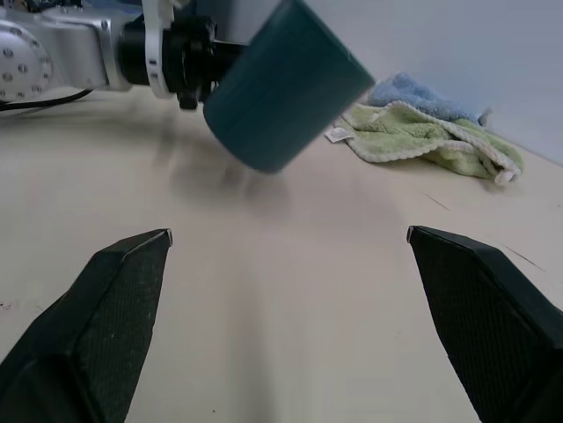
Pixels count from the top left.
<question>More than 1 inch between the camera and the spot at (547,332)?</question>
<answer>Yep.</answer>
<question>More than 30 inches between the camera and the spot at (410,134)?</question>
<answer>Nope.</answer>
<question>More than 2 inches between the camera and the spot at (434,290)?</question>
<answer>Yep.</answer>
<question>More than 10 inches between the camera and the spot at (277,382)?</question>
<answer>Nope.</answer>
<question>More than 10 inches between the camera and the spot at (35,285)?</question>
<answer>Nope.</answer>
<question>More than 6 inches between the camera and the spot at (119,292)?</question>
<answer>Nope.</answer>
